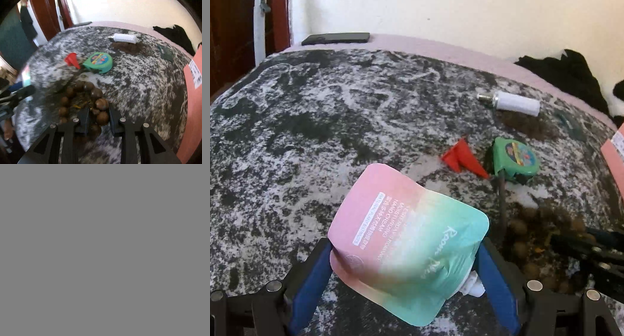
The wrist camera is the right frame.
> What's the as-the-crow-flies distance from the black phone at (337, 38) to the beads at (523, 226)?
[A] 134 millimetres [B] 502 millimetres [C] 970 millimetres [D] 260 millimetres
B
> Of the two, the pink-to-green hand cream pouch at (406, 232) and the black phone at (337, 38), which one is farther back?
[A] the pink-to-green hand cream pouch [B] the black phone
B
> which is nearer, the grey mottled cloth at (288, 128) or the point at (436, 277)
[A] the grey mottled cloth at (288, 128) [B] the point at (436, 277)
B
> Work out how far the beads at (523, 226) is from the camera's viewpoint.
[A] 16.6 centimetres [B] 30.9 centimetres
A
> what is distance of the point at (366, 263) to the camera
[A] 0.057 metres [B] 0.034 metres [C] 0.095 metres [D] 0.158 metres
C
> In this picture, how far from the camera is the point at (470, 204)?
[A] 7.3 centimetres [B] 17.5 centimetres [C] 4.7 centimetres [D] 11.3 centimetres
B
